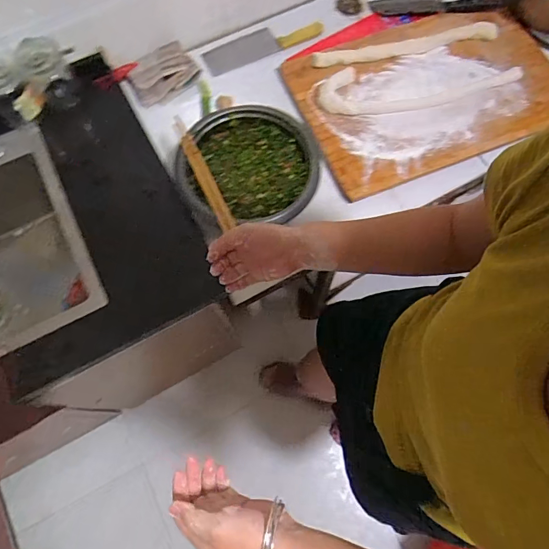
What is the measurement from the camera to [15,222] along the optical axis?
927mm

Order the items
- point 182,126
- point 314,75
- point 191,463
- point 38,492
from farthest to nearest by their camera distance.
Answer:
point 38,492 > point 314,75 > point 182,126 > point 191,463

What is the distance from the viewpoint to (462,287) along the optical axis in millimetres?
334

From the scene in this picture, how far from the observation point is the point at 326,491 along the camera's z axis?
133.9cm

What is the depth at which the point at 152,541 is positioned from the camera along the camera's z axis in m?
1.319

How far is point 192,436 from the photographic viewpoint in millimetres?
1368

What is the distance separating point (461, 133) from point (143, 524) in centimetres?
142.1

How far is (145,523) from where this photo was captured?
1325 millimetres

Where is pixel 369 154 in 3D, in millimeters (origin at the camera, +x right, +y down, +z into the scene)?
(192, -246, 826)

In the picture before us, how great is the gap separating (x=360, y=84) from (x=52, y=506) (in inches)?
56.32

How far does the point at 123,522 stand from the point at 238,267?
1.154 meters

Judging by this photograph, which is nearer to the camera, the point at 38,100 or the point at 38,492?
the point at 38,100

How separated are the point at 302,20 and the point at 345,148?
47.6 cm

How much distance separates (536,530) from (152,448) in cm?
128.3

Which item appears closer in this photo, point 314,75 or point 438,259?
point 438,259

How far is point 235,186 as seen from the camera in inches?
29.07

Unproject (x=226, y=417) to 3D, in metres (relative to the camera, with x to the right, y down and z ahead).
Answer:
(-0.159, 0.472, 1.386)

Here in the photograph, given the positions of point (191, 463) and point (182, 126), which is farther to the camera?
point (182, 126)

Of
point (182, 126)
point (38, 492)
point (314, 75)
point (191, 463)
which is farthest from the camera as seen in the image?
point (38, 492)

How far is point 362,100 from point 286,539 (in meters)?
0.786

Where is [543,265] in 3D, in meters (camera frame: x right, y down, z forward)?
(0.171, -0.006, 0.265)

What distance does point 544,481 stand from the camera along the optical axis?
0.250 metres

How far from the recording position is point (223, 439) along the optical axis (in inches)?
54.76
